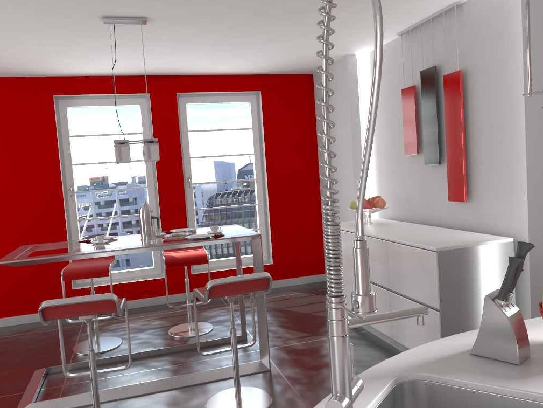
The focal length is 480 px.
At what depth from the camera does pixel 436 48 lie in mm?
3933

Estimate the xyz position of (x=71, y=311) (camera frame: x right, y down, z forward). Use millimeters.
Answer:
(-1060, 572, 2531)

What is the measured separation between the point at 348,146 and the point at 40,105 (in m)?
3.31

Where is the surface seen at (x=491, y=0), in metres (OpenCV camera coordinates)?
(1.53, -1.41, 3.33)

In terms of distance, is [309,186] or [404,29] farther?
[309,186]

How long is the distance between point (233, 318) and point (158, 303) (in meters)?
2.77

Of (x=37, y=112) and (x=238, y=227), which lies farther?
(x=37, y=112)

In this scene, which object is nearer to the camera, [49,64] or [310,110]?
[49,64]

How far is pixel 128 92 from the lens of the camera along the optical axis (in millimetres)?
5297

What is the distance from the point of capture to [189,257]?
429 cm

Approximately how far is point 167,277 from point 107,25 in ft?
9.61

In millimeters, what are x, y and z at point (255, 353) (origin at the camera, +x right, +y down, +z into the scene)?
(-129, 1194, 3820)

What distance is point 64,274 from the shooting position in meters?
3.99

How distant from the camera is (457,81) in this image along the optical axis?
11.9ft

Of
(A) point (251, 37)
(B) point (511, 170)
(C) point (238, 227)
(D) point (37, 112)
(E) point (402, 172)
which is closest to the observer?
(B) point (511, 170)

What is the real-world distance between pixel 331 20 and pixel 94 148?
16.2 ft

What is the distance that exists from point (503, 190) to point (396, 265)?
0.91m

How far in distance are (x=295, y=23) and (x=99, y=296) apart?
258 centimetres

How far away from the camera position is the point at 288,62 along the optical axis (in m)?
5.18

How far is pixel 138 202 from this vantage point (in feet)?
18.0

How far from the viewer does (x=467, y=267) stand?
3.13 m

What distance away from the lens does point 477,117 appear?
11.7 feet

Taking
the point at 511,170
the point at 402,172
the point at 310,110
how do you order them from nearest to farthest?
1. the point at 511,170
2. the point at 402,172
3. the point at 310,110
